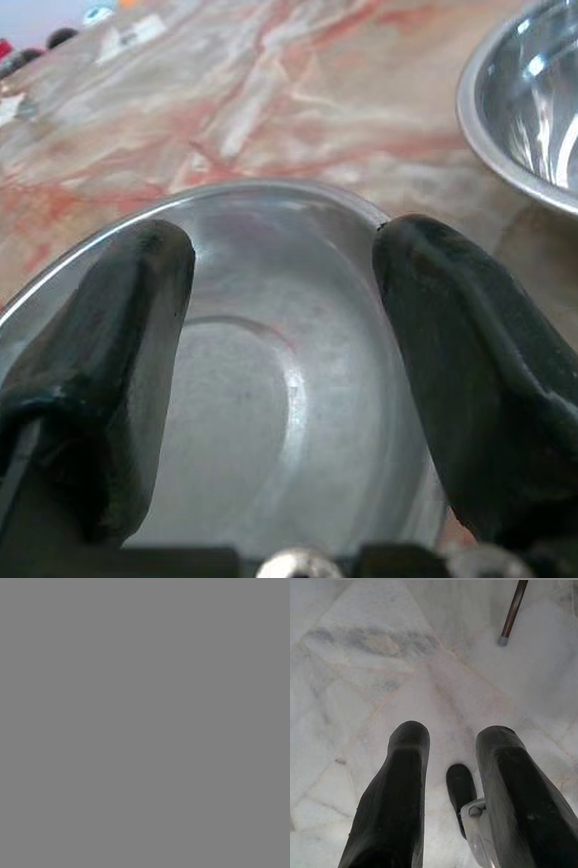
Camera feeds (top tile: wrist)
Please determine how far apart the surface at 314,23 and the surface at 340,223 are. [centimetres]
about 25.4 cm

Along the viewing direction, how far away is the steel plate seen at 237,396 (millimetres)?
about 163 mm

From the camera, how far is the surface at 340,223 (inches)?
about 6.5 in

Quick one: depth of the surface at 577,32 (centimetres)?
about 14.9 cm

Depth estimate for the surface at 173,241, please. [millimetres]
about 88 mm

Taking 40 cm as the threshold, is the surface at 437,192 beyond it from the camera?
nope

